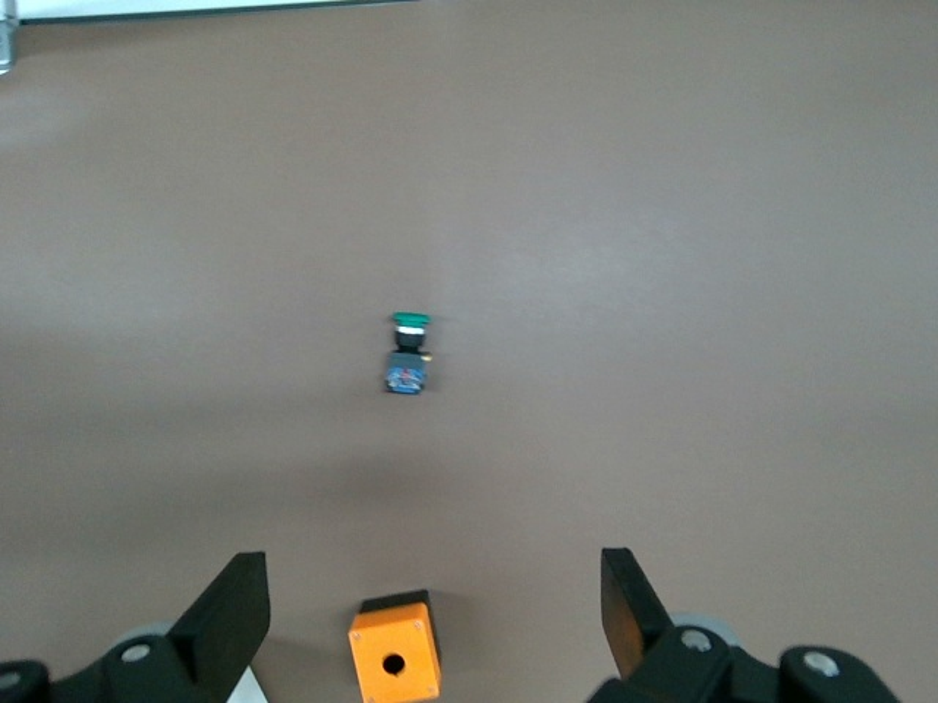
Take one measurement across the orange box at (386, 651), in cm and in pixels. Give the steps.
Actual size ≈ 7.9 cm
Edges: (353, 657), (436, 643)
Apparent size = √((436 - 353)² + (657 - 643)²) = 84 px
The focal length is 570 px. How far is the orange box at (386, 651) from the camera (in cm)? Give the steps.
Depth = focal length · actual size / apparent size = 570 · 7.9 / 84 = 53.6 cm
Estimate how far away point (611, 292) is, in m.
0.57
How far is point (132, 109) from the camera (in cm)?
56.8
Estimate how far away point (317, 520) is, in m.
0.59
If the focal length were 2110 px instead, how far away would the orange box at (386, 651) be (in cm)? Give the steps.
Depth = focal length · actual size / apparent size = 2110 · 7.9 / 84 = 198.4 cm
